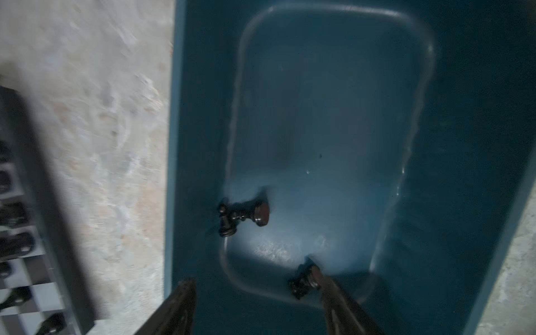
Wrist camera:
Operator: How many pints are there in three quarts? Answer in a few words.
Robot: Six pints
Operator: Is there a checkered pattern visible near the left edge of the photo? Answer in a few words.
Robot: Yes, there is.
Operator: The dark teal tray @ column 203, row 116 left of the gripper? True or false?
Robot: true
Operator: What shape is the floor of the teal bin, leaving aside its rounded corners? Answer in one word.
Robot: Rectangle
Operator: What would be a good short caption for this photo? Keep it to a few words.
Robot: Small dark pieces in a bin
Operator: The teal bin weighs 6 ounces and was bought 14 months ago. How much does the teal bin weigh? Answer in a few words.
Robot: 6 ounces
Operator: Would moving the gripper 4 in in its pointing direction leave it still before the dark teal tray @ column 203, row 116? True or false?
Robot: false
